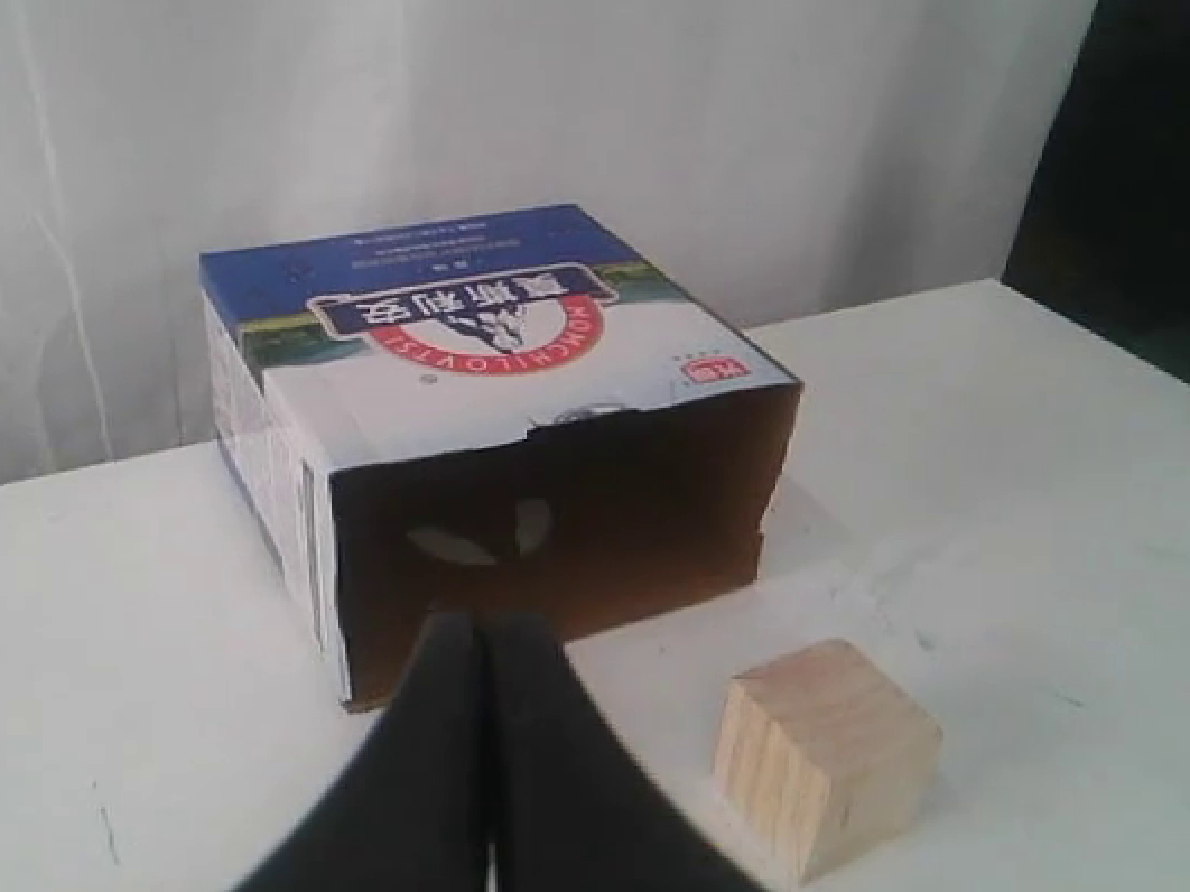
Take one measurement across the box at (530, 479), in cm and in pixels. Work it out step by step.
True span ~ 25.6 cm
Endpoints: (448, 221), (580, 636)
Span in the image = sqrt((580 - 448)**2 + (636 - 221)**2) = 435 px
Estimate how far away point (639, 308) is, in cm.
58.2
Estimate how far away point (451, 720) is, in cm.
9.1
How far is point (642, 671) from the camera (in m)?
0.544
